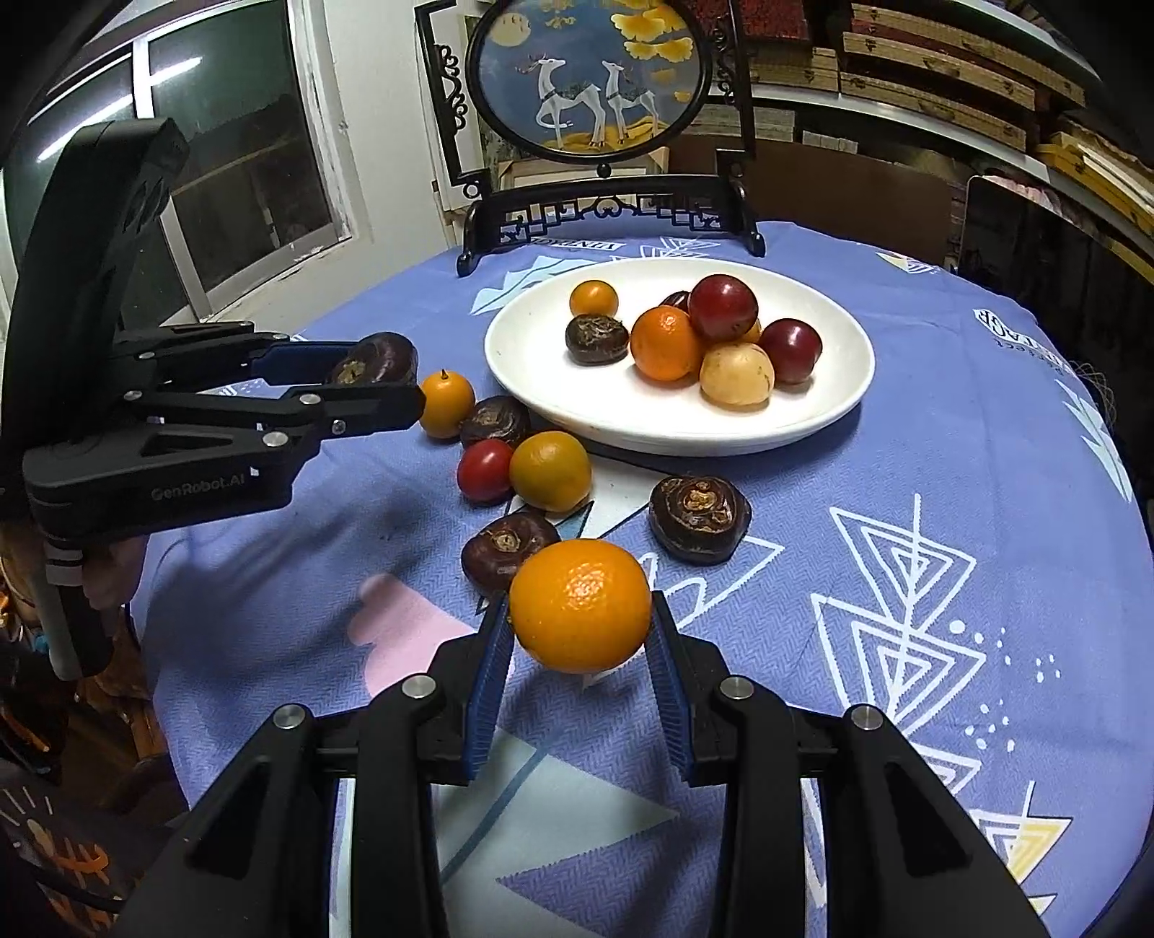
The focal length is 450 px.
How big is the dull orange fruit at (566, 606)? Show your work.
Physical size ≈ 3.5 cm
Endpoints: (508, 606), (650, 606)
Size in pixels = 650 - 508 = 142 px
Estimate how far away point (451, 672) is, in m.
0.083
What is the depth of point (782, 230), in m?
0.536
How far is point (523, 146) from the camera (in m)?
0.439
